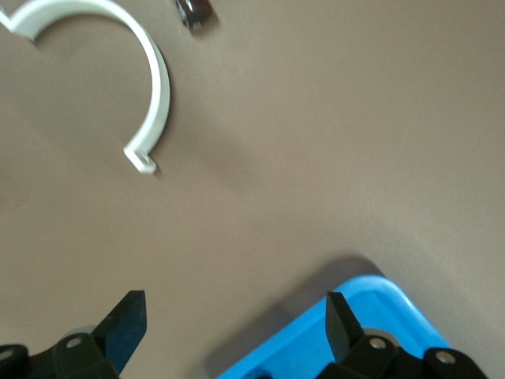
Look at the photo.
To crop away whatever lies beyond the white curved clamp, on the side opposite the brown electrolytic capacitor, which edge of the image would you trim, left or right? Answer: Left
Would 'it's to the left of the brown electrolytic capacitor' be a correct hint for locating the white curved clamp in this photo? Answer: Yes
